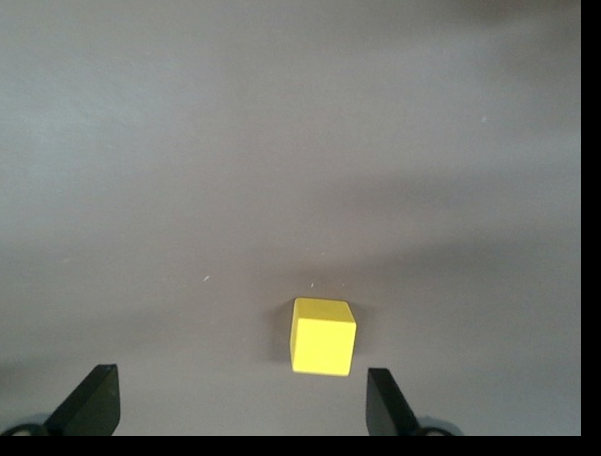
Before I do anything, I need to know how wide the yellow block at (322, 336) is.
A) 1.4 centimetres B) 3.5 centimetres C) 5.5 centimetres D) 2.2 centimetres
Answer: C) 5.5 centimetres
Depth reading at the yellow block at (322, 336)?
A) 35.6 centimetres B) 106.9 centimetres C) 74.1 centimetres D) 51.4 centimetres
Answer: A) 35.6 centimetres
